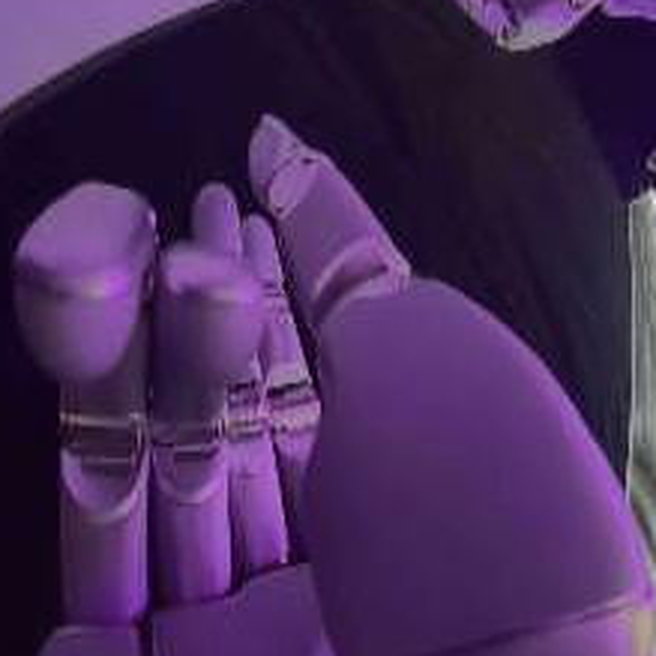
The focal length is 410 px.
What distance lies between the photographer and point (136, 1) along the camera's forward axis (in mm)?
182

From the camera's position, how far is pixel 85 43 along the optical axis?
17.4 cm

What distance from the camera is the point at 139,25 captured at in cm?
20.1

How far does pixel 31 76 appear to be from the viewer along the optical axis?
0.155m

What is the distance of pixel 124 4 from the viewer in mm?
176
